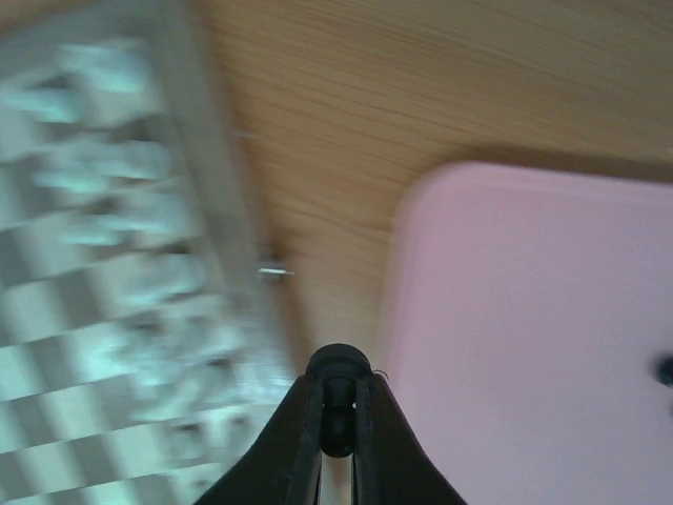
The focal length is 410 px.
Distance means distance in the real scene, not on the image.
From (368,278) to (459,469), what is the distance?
0.122 metres

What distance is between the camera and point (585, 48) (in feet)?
0.612

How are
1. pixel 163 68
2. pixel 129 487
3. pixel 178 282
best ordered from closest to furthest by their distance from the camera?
pixel 163 68 < pixel 178 282 < pixel 129 487

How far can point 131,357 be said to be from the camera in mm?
217

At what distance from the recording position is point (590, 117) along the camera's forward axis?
19.2 centimetres

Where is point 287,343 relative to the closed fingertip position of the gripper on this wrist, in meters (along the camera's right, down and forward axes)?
(-0.027, 0.015, 0.124)

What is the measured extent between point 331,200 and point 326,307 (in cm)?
5.9

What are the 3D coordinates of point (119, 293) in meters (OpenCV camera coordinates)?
(-0.112, 0.021, 0.211)

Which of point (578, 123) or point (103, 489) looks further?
point (103, 489)

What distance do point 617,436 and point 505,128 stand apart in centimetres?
17.4

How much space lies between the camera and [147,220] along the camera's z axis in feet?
0.657

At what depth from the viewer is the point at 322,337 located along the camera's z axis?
0.230 metres

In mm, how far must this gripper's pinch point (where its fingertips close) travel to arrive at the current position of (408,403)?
147

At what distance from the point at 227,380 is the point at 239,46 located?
0.169 metres

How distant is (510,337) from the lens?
0.215 meters

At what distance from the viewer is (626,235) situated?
198 mm

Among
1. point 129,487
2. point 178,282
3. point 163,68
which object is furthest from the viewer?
point 129,487

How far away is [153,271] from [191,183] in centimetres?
5.1

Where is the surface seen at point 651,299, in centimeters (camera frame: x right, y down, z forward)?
(15.6, 2.4, 20.2)

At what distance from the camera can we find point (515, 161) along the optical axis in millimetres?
200

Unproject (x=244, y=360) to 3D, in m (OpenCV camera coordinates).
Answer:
(-0.047, 0.055, 0.210)

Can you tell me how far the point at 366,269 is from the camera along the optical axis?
0.219 m

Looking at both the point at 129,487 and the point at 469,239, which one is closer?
the point at 469,239

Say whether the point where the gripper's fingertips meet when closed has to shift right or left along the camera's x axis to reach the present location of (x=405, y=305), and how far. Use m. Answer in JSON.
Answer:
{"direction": "right", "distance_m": 0.035}

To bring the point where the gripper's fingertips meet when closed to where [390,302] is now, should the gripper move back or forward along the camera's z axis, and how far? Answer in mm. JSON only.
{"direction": "forward", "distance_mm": 122}

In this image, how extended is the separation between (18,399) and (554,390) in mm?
297

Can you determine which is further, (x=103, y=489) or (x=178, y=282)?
(x=103, y=489)
